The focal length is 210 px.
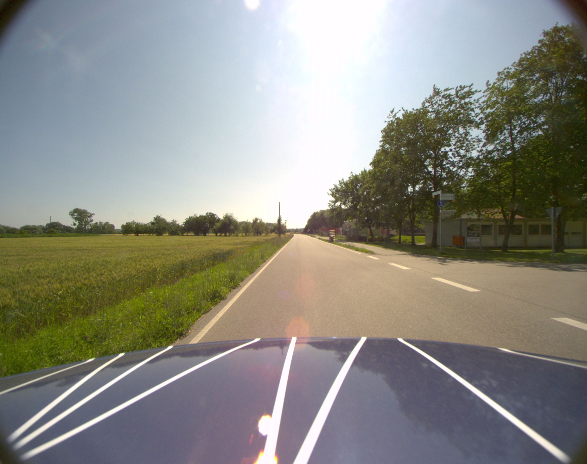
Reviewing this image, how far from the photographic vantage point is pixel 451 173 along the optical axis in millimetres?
21145

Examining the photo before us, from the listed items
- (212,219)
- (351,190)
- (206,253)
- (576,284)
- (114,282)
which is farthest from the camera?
(212,219)

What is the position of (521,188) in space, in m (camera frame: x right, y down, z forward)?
(16.13, -3.28, 14.68)

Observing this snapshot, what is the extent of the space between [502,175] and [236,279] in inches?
782

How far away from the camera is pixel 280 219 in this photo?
39.5 meters

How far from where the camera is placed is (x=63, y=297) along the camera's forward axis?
368cm

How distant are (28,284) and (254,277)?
5.41 metres

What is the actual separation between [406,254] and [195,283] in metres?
13.4

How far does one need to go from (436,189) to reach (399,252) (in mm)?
9213

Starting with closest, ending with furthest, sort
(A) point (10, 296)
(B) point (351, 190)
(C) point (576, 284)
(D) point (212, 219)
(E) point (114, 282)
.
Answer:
(A) point (10, 296) < (E) point (114, 282) < (C) point (576, 284) < (B) point (351, 190) < (D) point (212, 219)

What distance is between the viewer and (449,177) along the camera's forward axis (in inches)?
773

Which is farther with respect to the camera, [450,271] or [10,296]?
[450,271]

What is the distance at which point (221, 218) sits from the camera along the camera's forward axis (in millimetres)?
77747

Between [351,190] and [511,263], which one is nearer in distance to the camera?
[511,263]

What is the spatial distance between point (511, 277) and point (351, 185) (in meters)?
33.6

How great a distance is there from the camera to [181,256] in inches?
348

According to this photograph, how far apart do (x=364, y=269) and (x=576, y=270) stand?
8.24m

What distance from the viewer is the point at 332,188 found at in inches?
1571

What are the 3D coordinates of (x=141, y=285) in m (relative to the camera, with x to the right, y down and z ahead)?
(-4.10, 1.35, 5.51)

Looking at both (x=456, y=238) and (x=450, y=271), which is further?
(x=456, y=238)

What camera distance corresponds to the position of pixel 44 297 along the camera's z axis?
366cm

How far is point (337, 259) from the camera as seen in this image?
40.4 ft

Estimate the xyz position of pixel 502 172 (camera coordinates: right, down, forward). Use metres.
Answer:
(15.88, -4.74, 15.78)
